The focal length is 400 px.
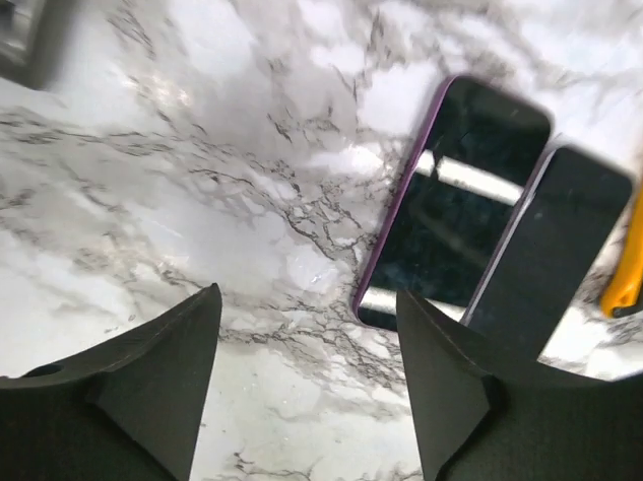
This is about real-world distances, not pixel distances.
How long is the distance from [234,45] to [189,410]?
15.3 cm

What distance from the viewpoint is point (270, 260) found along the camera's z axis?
0.21 meters

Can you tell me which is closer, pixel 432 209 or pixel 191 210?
pixel 191 210

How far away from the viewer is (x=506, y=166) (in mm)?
221

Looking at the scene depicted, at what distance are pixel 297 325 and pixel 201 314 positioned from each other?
0.11 m

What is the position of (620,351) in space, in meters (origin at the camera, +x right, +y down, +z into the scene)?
(0.229, 0.085, 0.298)

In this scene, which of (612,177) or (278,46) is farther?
(612,177)

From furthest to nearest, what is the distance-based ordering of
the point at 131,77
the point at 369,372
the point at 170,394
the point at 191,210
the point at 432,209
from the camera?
the point at 369,372
the point at 432,209
the point at 191,210
the point at 131,77
the point at 170,394

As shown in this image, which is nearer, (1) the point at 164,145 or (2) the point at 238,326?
(1) the point at 164,145

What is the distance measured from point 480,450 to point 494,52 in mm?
204

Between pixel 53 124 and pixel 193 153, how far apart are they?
0.06m

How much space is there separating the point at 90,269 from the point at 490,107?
221mm

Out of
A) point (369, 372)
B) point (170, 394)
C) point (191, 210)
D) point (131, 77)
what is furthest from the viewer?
point (369, 372)

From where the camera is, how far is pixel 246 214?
8.08 inches

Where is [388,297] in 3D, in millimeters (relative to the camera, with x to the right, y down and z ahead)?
(40, 34, 234)

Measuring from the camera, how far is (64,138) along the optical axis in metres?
0.18

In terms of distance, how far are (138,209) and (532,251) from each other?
0.736 ft

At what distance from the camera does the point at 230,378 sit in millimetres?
232

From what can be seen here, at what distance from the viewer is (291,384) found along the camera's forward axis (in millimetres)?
242

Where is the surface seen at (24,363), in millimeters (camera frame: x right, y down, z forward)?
(-153, 64, 204)

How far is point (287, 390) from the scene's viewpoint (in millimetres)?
243

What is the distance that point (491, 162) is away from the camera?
21.9cm

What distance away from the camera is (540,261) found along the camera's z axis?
245mm
